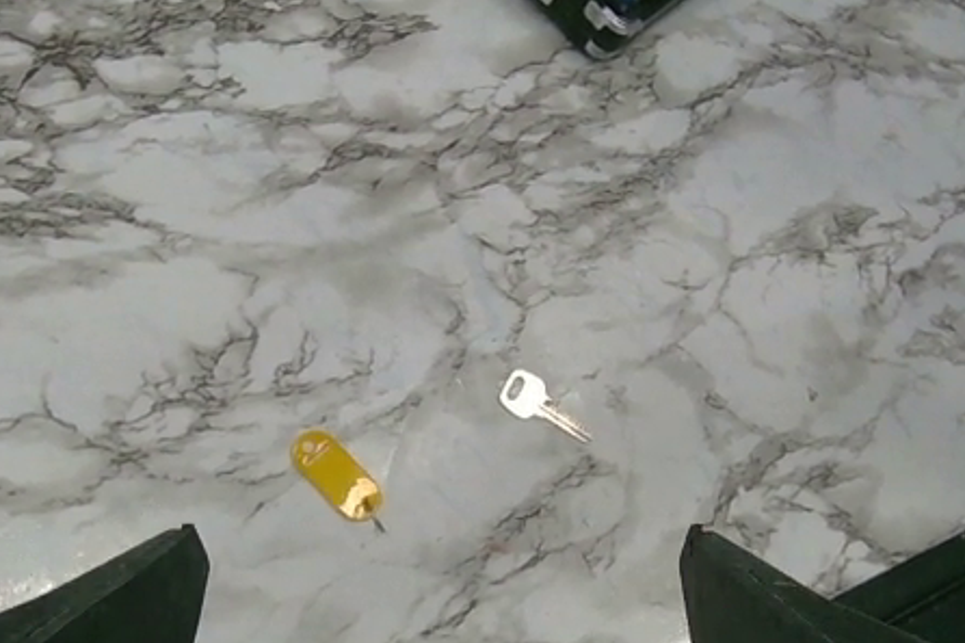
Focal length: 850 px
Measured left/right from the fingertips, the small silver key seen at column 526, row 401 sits 0.032 m right.
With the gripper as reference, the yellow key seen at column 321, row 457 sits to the left.
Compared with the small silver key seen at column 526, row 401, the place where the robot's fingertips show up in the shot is lower.
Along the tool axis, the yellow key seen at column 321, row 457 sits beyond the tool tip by 0.164 m.
